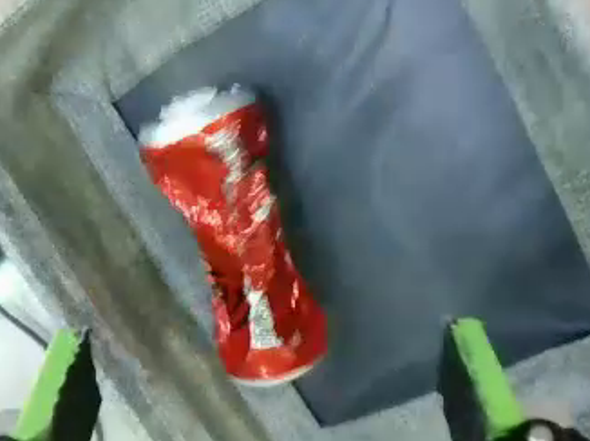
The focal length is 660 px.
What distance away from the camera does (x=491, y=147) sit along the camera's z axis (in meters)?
0.26

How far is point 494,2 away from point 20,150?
0.673 ft

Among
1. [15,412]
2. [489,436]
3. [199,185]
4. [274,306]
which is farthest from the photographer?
[15,412]

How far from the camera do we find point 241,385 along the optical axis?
13.18 inches

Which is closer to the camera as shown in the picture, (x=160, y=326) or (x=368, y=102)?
(x=368, y=102)

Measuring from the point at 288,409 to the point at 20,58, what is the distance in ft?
0.72

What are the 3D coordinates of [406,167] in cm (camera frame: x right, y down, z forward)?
(4.7, -2.2, 27.4)

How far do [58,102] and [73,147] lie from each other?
0.02 metres

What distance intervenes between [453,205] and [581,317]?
0.08 m

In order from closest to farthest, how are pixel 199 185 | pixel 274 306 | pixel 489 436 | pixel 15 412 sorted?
pixel 489 436
pixel 199 185
pixel 274 306
pixel 15 412

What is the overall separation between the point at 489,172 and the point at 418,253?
0.162 ft

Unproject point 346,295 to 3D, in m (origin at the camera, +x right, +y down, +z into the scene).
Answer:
(0.024, 0.036, 0.306)

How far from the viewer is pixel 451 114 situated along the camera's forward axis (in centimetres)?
25.9

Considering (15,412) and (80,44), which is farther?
(15,412)

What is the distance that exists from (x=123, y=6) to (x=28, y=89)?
0.06 m

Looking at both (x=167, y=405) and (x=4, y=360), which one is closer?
(x=167, y=405)

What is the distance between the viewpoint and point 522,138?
0.26 meters

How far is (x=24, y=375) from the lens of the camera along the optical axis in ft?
1.67

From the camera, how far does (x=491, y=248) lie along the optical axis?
279mm

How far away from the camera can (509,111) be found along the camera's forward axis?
25.2 cm

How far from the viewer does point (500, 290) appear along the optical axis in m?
0.29

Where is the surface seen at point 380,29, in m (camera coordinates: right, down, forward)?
(0.035, -0.076, 0.252)

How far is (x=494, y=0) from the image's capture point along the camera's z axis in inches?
9.11
